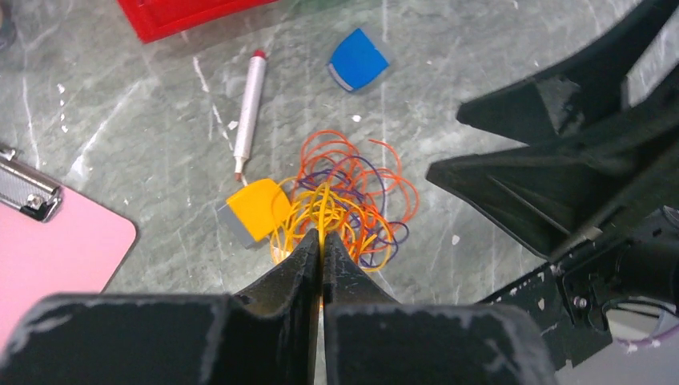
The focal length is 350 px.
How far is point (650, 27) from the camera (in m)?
0.170
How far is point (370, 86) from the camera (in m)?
0.331
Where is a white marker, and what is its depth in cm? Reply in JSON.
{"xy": [258, 60], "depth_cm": 29.2}
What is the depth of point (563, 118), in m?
0.214
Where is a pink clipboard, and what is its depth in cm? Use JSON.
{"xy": [62, 254], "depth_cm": 26.3}
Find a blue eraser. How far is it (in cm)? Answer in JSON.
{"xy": [361, 56], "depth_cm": 30.6}
